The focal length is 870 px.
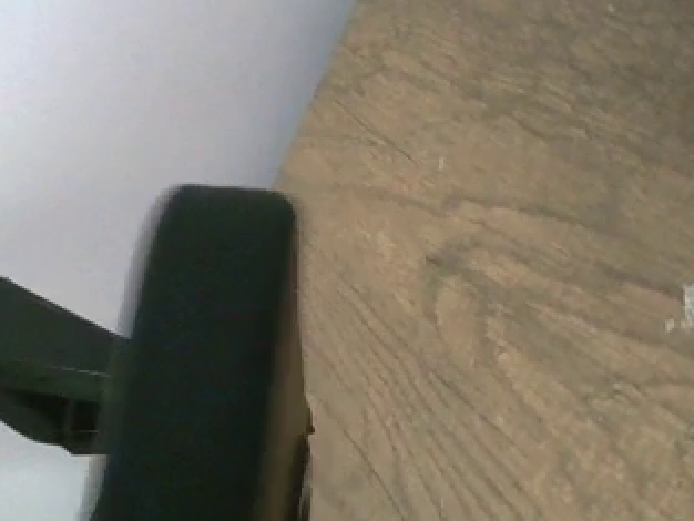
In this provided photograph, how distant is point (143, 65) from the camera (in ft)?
1.979

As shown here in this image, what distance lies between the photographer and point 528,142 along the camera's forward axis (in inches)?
15.34

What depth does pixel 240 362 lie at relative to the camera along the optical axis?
68mm

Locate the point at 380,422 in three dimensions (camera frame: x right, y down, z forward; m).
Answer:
(0.015, 0.079, 0.420)

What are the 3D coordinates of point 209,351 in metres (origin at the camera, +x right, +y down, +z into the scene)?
(-0.011, 0.007, 0.068)

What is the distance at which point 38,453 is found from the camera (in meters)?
0.688

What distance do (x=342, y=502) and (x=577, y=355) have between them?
0.508 feet

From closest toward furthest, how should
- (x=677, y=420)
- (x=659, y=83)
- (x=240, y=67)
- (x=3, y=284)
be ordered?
(x=3, y=284) < (x=677, y=420) < (x=659, y=83) < (x=240, y=67)

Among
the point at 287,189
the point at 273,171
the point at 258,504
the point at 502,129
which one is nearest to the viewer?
the point at 258,504

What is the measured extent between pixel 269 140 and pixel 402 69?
187 mm

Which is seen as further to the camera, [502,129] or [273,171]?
[273,171]

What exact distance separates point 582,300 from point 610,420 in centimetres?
4.9

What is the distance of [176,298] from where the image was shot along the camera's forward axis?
6.9 centimetres

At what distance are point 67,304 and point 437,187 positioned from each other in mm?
343

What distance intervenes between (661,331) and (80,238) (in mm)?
452

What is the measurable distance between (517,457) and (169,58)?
39.7 cm

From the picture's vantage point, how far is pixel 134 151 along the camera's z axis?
2.051 ft

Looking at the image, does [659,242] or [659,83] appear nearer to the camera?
[659,242]

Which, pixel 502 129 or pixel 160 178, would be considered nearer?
pixel 502 129

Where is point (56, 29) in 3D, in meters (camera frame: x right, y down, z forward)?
(-0.196, -0.155, 0.571)

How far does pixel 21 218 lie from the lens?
60.9 cm

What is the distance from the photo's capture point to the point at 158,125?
0.624 metres

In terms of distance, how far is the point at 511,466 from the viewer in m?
0.340
